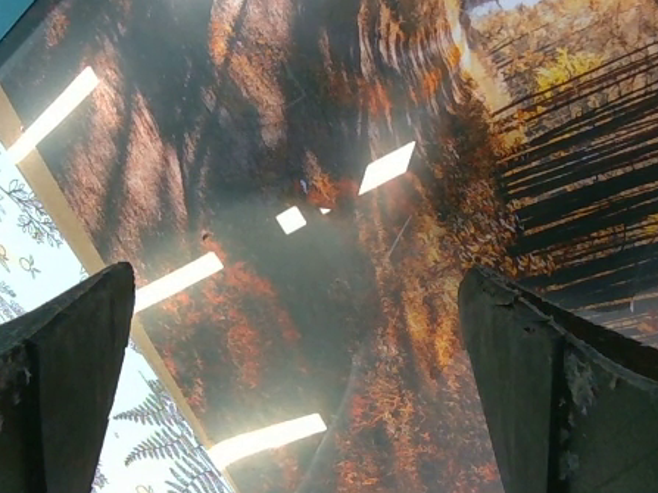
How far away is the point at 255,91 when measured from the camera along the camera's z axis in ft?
0.50

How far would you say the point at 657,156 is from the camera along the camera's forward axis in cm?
12.5

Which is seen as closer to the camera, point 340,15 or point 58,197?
point 340,15

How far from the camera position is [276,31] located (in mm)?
141

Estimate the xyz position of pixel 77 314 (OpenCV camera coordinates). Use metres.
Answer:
(-0.049, 0.013, 0.111)

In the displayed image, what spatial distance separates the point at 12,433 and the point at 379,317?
0.343ft

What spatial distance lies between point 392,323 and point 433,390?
0.03 m

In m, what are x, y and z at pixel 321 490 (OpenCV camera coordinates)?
(-0.003, 0.089, 0.216)

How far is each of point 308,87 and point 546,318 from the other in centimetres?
8.0

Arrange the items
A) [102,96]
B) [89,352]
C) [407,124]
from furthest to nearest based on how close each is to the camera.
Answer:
[102,96], [407,124], [89,352]

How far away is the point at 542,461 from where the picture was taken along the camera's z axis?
10.4cm

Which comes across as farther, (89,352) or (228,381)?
(228,381)

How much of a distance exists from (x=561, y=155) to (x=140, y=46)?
114 mm

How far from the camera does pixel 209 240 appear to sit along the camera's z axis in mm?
180

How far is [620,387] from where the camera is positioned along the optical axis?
0.08 meters

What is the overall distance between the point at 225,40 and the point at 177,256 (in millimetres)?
74

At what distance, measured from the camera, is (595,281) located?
0.14 metres

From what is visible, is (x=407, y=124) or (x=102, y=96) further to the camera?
(x=102, y=96)

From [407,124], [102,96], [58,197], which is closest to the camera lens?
[407,124]

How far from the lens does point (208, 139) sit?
0.16 m

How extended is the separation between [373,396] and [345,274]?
44 millimetres

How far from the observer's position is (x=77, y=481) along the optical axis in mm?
114

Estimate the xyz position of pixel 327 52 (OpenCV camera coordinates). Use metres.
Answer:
(0.000, -0.048, 0.139)
